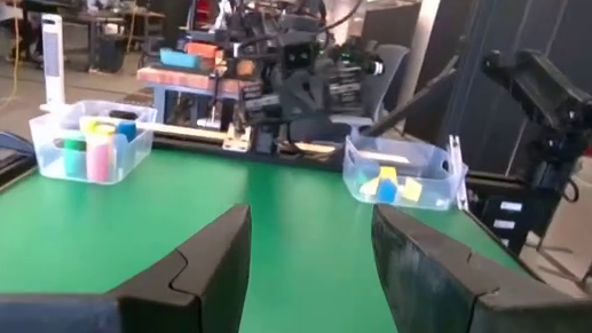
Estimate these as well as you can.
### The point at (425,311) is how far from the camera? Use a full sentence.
The distance from the camera to the point at (425,311) is 7.7 centimeters.

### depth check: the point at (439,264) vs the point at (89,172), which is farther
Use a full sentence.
Comparing the point at (89,172) and the point at (439,264), the more distant object is the point at (89,172).

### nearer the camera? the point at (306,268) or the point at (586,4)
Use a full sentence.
In the depth comparison of the point at (306,268) and the point at (586,4), the closer one is the point at (306,268).

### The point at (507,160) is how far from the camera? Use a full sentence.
Along the camera's viewing axis, the point at (507,160) is 273.3 centimeters out.

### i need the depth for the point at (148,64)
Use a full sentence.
Judging by eye, the point at (148,64) is 175.3 centimeters from the camera.

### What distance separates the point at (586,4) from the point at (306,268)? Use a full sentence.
The Euclidean distance from the point at (586,4) to the point at (306,268) measures 287.3 centimeters.

